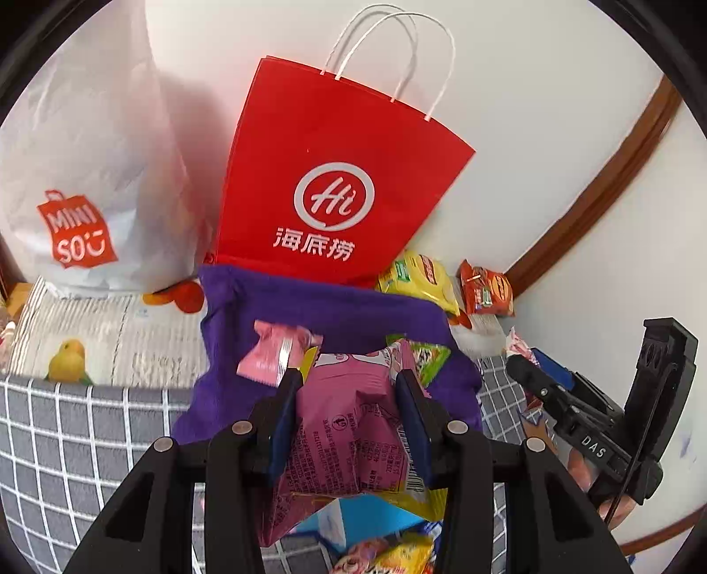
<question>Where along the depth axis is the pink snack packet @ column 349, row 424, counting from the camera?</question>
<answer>The camera is 9.2 centimetres from the pink snack packet @ column 349, row 424.</answer>
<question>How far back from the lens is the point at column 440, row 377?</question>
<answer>Looks like 36.8 centimetres.</answer>
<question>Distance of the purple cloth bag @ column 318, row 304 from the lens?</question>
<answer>It's 35.9 centimetres away.</answer>
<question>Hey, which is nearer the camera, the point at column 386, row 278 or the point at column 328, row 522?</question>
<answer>It's the point at column 328, row 522.</answer>
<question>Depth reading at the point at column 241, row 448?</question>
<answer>Approximately 6.6 centimetres.</answer>
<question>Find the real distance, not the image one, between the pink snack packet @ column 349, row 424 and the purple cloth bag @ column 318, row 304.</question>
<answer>It comes to 27.3 centimetres.</answer>
